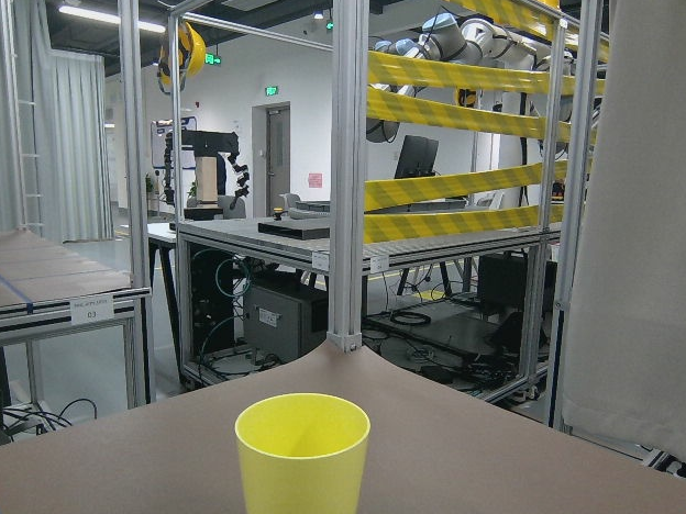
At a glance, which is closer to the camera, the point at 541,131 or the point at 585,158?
the point at 585,158

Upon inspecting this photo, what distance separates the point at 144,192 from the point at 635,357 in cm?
103.7

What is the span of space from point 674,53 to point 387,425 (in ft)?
2.784

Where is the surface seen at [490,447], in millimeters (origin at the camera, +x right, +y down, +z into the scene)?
(128, 165, 439)

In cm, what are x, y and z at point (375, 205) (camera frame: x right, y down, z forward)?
(10.3, -16.2, 161.5)

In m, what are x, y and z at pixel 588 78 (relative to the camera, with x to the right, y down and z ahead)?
(0.464, -0.338, 0.964)

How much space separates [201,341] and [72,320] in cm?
165.8

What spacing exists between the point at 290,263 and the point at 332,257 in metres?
1.167

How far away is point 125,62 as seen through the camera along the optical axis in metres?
1.020

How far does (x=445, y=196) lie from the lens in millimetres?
1854

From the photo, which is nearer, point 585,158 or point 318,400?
point 318,400

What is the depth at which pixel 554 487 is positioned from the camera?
15.16 inches

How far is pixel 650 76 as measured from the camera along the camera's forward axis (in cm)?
90.7

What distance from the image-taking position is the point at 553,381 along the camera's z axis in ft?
3.571

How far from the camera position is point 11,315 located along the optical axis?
37.09 inches

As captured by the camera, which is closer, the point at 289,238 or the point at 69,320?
the point at 69,320

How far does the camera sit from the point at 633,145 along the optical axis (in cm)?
93.0

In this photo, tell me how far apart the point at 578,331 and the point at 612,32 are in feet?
1.853

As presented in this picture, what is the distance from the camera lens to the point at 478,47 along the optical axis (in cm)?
204.0

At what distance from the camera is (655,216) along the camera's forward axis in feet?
3.034

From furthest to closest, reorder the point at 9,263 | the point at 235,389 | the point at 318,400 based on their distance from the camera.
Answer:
the point at 9,263
the point at 235,389
the point at 318,400

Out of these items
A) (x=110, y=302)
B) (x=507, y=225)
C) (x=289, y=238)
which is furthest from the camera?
(x=507, y=225)

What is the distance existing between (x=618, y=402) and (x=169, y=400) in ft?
2.830
